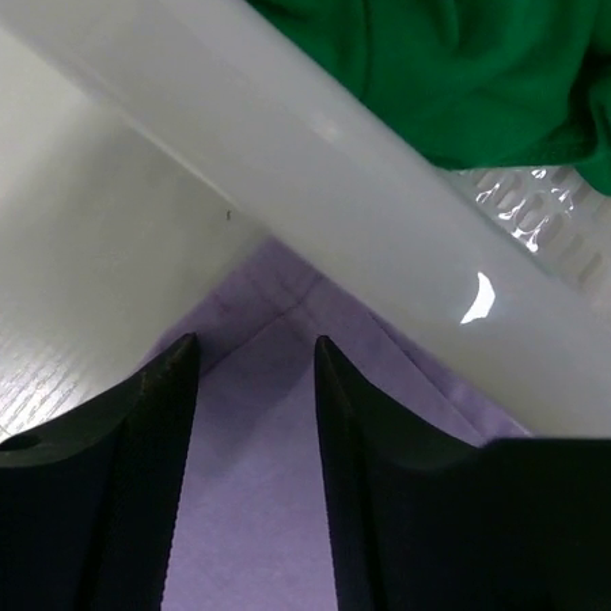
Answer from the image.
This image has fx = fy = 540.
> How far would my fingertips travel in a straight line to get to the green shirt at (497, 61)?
Roughly 4 in
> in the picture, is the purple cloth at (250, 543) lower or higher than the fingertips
Lower
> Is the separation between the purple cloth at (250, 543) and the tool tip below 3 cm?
No
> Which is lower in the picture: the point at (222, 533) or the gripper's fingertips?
The point at (222, 533)
